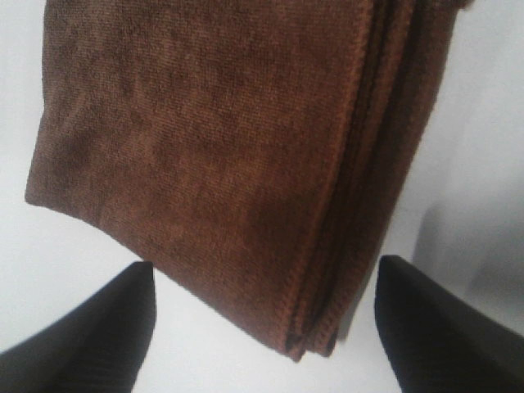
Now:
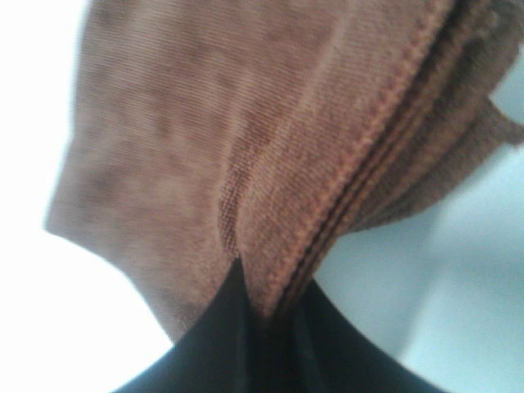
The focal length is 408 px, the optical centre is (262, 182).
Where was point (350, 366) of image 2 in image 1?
on the gripper
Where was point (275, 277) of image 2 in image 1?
moved
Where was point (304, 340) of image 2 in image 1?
on the gripper
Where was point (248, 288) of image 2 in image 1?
on the gripper
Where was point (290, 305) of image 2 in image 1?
on the gripper
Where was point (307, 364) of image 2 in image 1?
on the gripper
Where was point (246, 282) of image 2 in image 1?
on the gripper
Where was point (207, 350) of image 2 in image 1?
on the gripper
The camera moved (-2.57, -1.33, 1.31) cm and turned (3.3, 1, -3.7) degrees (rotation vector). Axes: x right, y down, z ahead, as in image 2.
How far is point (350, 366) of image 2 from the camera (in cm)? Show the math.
Match in image 1: it moves with the camera, so can't triangulate
Depth ≈ 6.7 cm
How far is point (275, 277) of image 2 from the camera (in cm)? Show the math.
Match in image 1: it moved, so can't triangulate
Depth ≈ 9.0 cm
